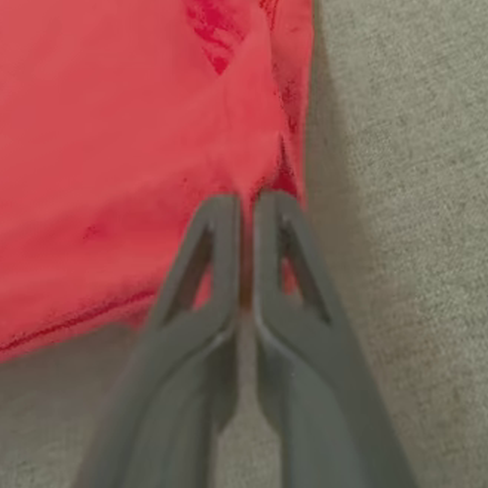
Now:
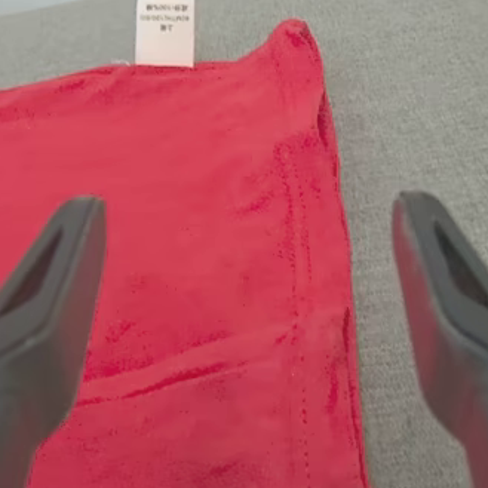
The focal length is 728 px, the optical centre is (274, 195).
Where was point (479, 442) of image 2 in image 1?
on the gripper
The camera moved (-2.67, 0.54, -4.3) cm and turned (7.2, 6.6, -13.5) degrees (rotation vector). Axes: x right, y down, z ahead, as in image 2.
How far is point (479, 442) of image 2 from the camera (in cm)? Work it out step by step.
Same point in image 1: it moves with the camera, so can't triangulate
Depth by eye ≈ 7.8 cm
